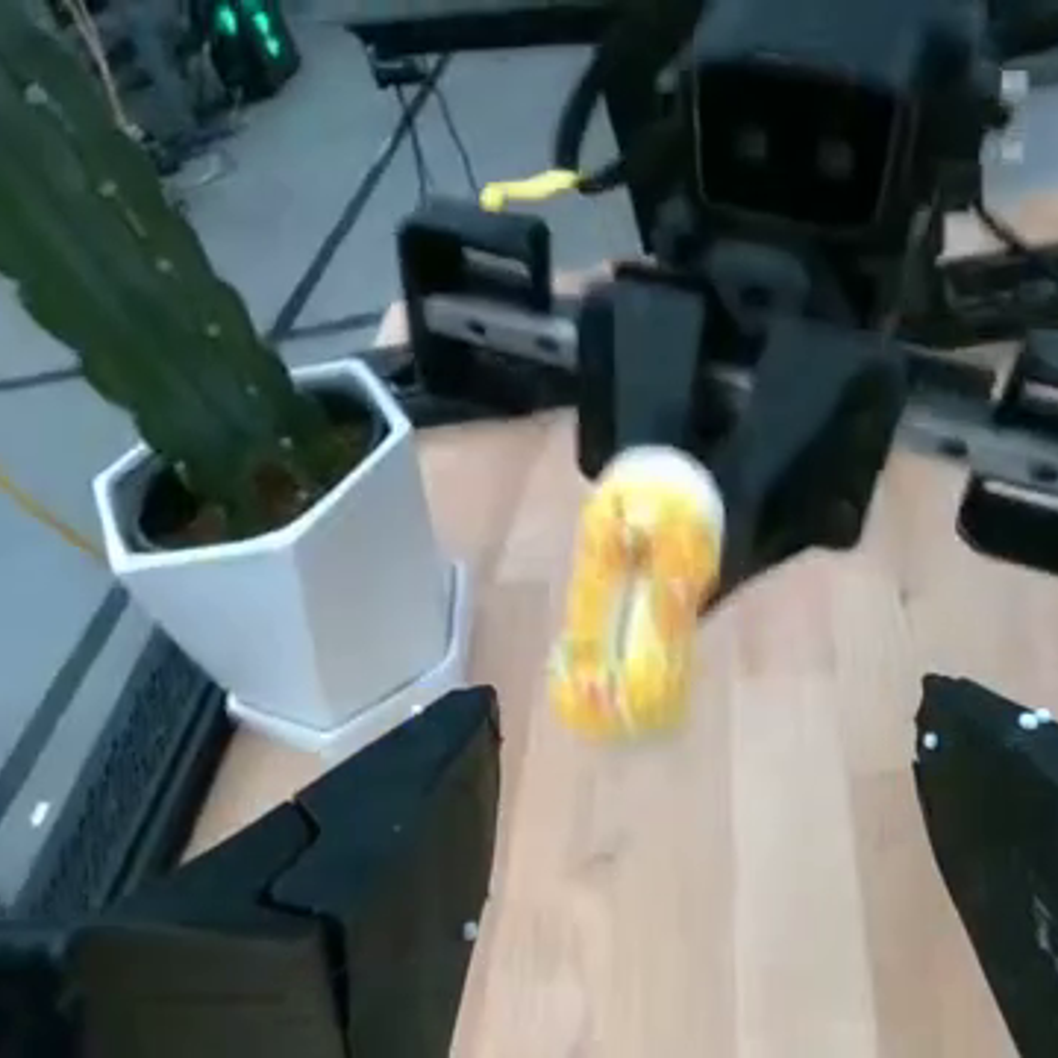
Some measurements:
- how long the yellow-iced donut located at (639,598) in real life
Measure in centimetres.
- Approximately 5.5 centimetres.
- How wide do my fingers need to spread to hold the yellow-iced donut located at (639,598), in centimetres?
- It's about 2.3 centimetres across.
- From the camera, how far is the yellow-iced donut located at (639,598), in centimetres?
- Around 16.2 centimetres.
